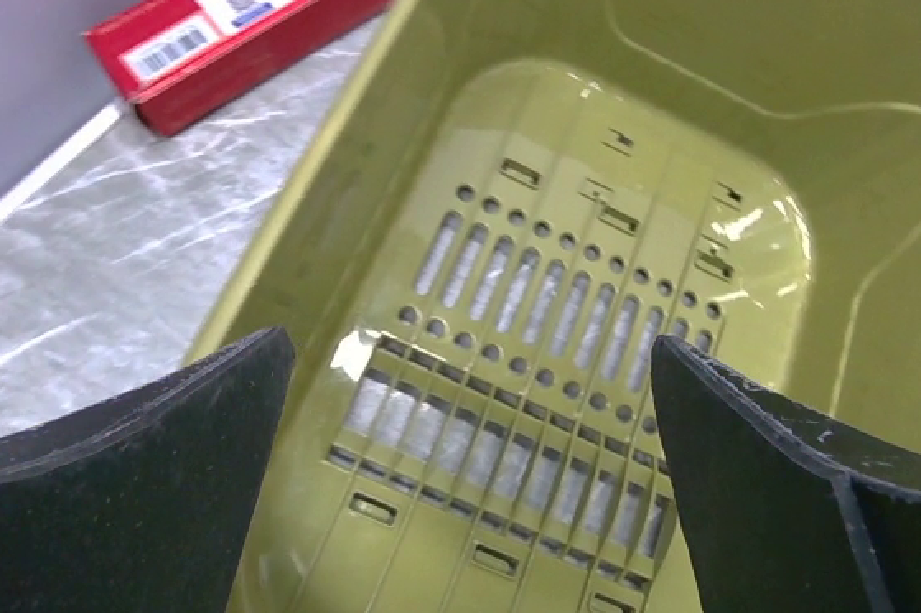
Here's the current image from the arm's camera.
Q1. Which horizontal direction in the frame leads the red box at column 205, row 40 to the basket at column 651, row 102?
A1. Right.

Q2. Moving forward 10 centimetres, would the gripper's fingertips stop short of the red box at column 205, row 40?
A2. Yes.

